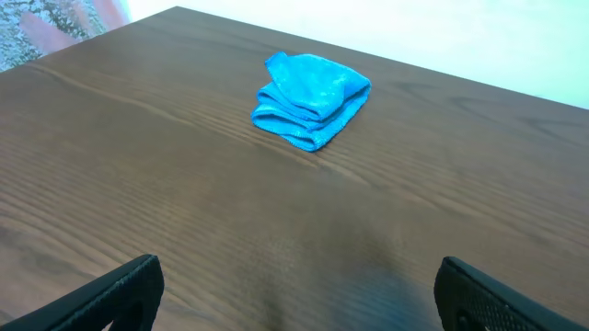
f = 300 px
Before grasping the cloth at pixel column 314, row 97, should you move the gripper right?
yes
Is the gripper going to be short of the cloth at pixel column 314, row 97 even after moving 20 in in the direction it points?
no
